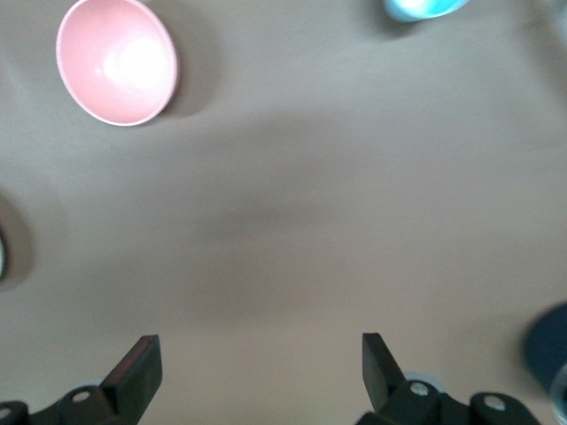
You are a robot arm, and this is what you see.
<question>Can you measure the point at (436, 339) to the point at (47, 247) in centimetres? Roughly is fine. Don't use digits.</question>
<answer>Sixty-one centimetres</answer>
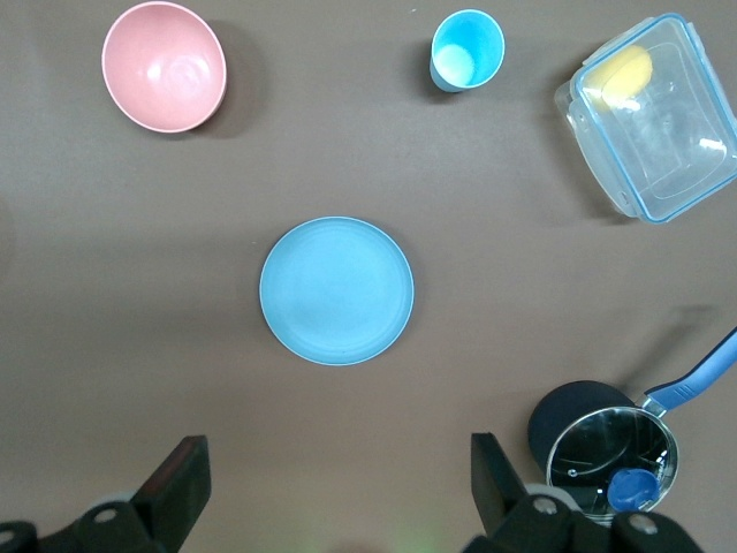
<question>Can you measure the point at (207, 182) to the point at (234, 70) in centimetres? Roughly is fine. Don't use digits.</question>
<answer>Fourteen centimetres</answer>
